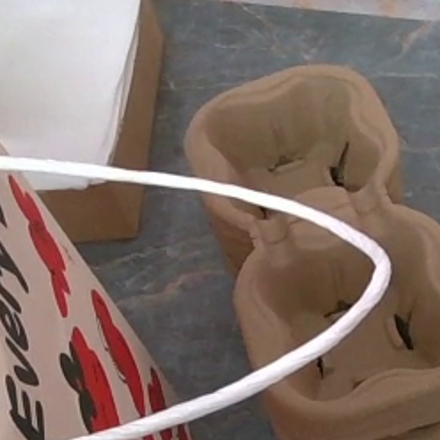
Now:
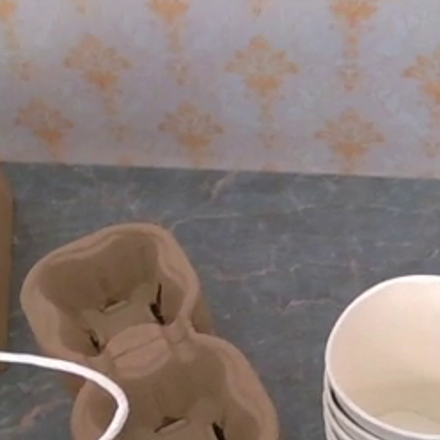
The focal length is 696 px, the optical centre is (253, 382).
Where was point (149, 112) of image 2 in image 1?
out of view
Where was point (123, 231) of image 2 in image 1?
[310, 73]
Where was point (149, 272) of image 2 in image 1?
[334, 127]
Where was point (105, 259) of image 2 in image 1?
[284, 107]
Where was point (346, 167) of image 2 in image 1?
out of view
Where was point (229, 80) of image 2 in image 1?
out of view
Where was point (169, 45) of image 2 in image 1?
out of view
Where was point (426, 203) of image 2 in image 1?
out of view
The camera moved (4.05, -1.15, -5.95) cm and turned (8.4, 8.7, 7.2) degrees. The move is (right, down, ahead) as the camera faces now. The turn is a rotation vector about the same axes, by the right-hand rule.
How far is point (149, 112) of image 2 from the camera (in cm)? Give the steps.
In image 1: out of view, so can't triangulate
Estimated depth ≈ 61.6 cm
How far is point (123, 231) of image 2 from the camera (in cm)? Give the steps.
In image 1: (310, 73)
Lens distortion: small
Without the rotation = (310, 73) rotated by (-8.4, -8.7, -7.2) degrees = (173, 190)
Shift in x = 173 - 123 = 50 px
Pixels from centre = 173 - 253 = -80 px
Depth = (focal length × move right - pixels from centre × move ahead) / shift = (696 × 4.05 - (-80) × (-5.95)) / 50 = (2818.8 - 476) / 50 = 2342.8 / 50 = 46.9 cm
